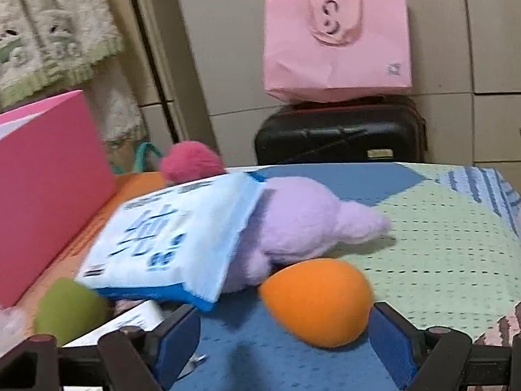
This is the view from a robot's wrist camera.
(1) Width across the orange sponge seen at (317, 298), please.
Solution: 44 mm
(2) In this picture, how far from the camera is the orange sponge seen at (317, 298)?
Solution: 168 mm
